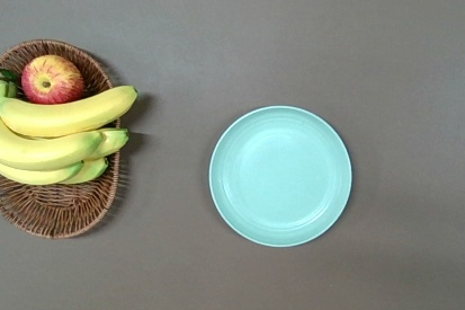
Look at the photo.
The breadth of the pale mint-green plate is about 20 cm.
